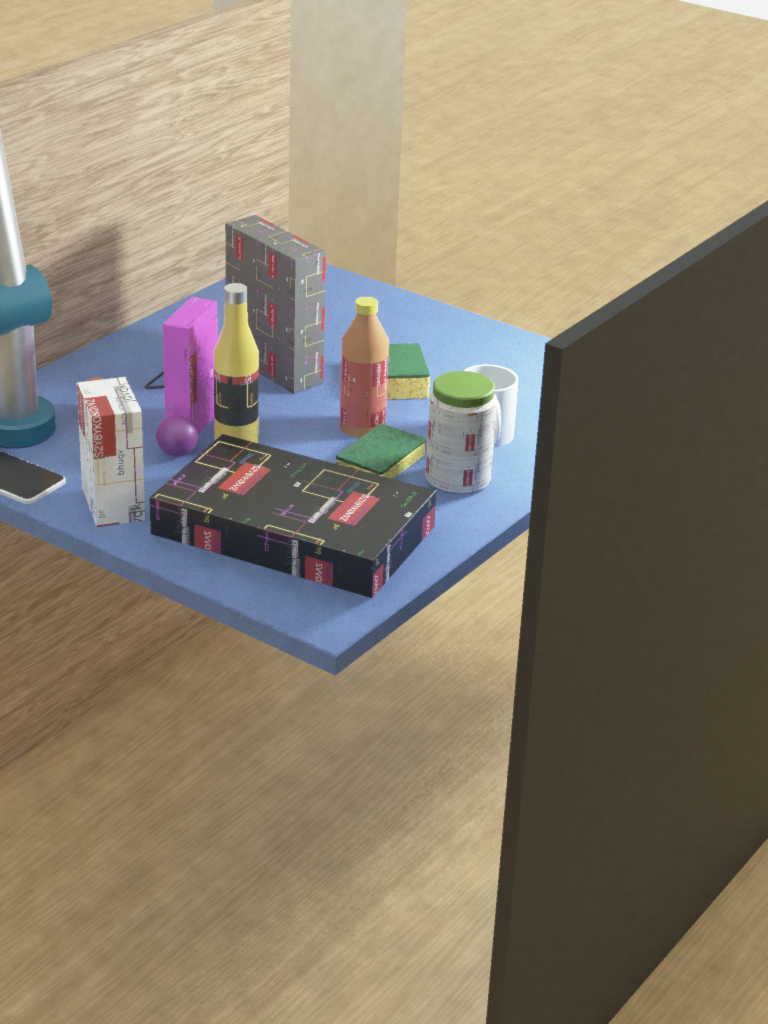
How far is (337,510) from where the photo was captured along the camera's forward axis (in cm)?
240.1

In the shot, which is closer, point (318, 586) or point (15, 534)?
point (318, 586)

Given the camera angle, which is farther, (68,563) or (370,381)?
(68,563)

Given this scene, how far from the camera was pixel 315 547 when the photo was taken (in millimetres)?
2336

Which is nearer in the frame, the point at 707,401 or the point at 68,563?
the point at 707,401

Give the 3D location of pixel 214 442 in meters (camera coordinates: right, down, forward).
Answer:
(-0.223, -0.091, 2.538)

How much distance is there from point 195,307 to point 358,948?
938mm

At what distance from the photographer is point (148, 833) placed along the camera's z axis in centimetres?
295.2

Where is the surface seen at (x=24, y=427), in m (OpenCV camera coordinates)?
(-0.485, -0.114, 2.603)

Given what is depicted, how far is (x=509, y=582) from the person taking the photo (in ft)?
11.780

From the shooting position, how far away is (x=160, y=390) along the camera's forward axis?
2778 millimetres

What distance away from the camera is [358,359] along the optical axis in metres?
2.617

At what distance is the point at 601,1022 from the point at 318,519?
818 mm

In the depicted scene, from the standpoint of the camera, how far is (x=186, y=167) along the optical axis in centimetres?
294.6

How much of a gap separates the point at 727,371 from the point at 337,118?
2.094 metres

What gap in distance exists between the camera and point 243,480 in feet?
8.058

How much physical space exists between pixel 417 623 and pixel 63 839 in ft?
2.687
